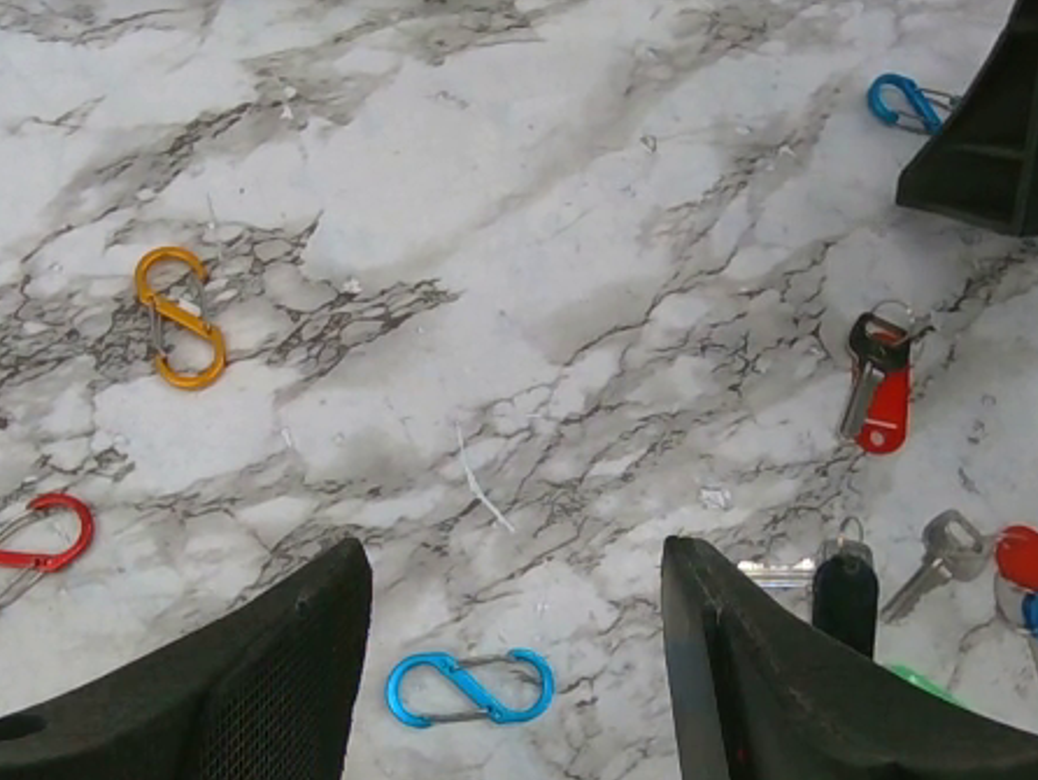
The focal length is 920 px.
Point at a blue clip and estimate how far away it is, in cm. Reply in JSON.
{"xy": [454, 667], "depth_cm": 28.4}
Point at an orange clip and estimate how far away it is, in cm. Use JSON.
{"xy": [161, 306], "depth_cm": 30.3}
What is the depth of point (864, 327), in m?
0.349
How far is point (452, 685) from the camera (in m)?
0.287
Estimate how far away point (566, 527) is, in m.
0.309
